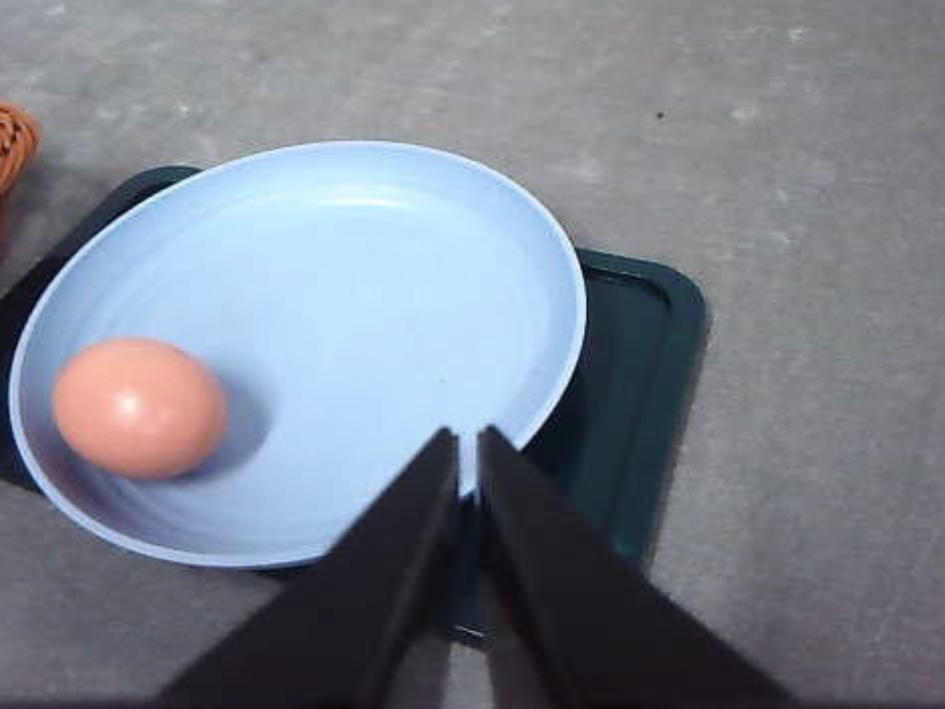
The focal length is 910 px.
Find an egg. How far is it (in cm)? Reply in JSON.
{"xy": [140, 407], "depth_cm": 27.9}
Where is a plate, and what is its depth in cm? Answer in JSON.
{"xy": [377, 293], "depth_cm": 36.1}
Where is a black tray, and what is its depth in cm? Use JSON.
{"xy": [605, 444], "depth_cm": 30.9}
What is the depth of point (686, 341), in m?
0.336
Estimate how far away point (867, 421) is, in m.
0.315
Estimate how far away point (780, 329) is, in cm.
34.8
